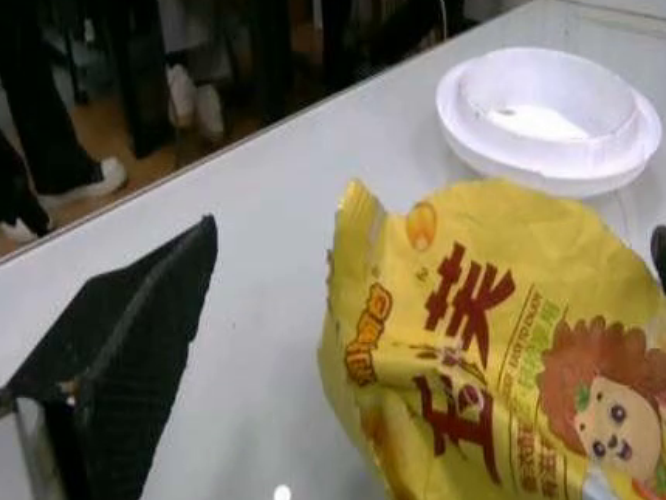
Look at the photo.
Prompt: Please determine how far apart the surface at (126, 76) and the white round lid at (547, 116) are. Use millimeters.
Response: I get 1827 mm.

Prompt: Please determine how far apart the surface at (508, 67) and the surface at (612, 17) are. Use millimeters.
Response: I get 154 mm.

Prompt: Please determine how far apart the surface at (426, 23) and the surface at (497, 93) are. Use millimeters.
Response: I get 1818 mm.

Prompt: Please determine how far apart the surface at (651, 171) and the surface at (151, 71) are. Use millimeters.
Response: I get 2013 mm.

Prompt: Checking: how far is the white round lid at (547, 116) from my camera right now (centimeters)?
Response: It's roughly 24.4 cm from the lens.

